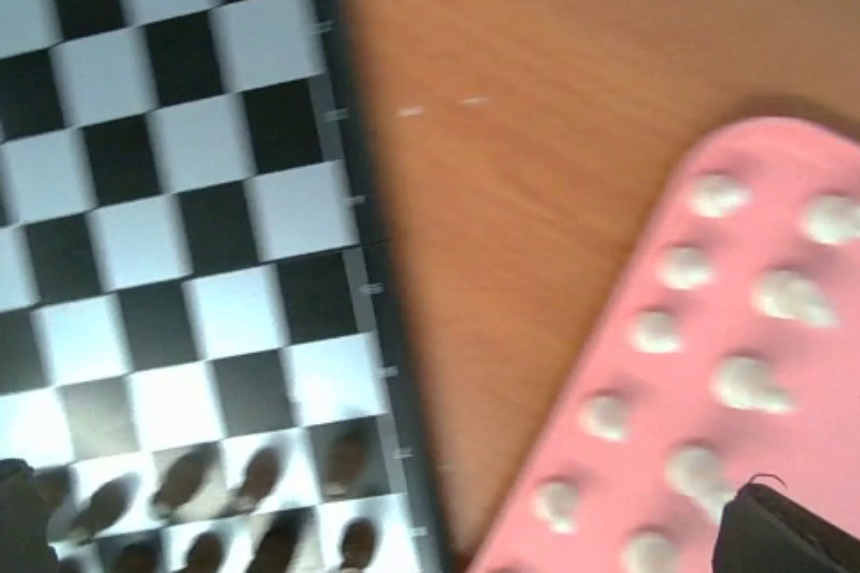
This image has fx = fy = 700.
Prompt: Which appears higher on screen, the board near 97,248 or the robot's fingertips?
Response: the board near 97,248

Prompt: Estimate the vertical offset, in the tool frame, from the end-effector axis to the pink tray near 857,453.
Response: down by 11 centimeters

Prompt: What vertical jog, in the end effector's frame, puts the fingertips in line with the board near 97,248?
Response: down by 4 centimeters

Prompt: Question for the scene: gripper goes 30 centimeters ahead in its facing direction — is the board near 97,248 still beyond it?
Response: no

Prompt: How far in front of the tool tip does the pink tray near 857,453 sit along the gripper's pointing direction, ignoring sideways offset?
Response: 14 centimeters

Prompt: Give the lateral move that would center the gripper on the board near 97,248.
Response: left by 11 centimeters

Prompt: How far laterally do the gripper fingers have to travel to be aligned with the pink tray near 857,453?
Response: right by 18 centimeters

